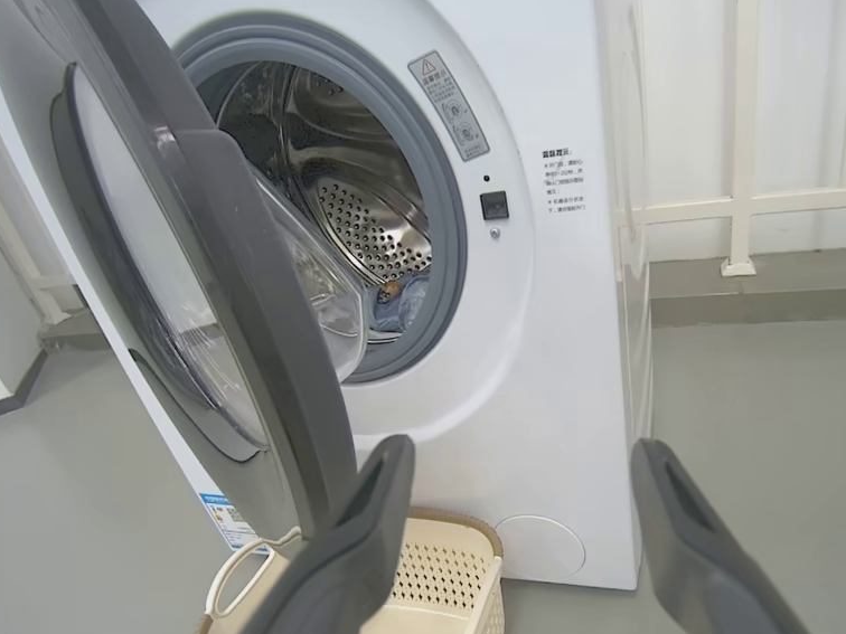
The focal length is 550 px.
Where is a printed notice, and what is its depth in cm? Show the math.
Position in the image: (563, 163)
Edge pixels: (561, 147), (566, 211)
Apparent size = √((566 - 561)² + (211 - 147)²) = 64 px
Actual size ≈ 4.5 cm
Distance = focal length × actual size / apparent size = 550 × 4.5 / 64 = 38.7 cm
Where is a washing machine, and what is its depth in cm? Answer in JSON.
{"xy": [323, 143], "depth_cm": 76.6}
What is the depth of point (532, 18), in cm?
35.8
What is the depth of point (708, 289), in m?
1.134
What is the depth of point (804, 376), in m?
0.952
